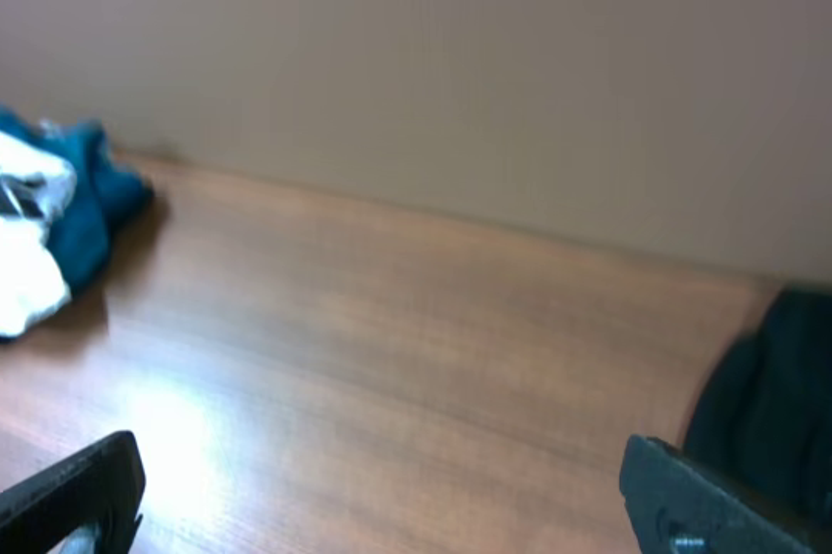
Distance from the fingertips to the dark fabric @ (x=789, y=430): 17.0 in.
